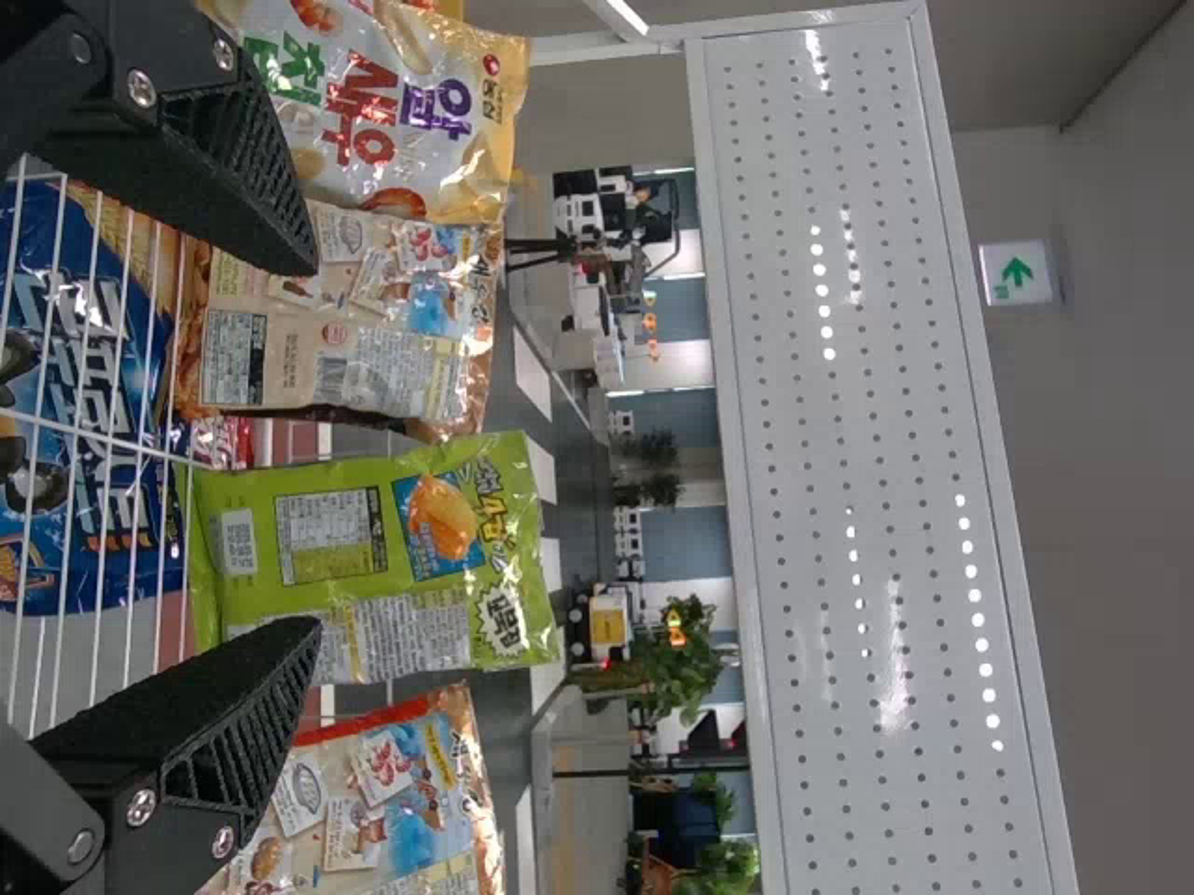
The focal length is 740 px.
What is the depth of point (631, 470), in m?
8.16
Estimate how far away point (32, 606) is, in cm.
45.9
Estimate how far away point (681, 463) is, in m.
8.09
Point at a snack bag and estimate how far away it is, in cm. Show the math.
Location: (407, 550)
Edges: (192, 588), (538, 546)
Size in the image = sqrt((538 - 192)**2 + (588 - 546)**2) = 349 px
Real size ~ 22.5 cm
Distance from the camera = focal length * real size / size in the image = 740 * 22.5 / 349 = 47.7 cm
